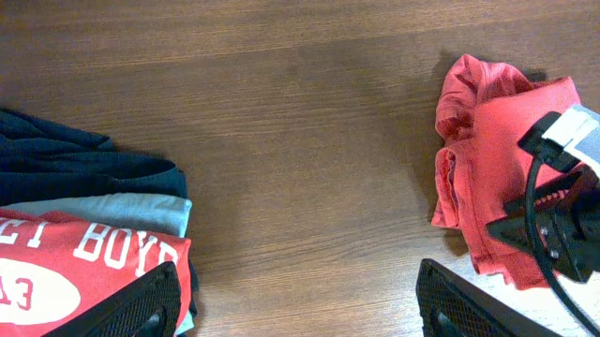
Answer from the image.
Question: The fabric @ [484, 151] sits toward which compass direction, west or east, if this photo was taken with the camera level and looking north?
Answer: east

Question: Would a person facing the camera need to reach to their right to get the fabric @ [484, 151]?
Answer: no

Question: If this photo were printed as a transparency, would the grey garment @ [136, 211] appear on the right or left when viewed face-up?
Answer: left

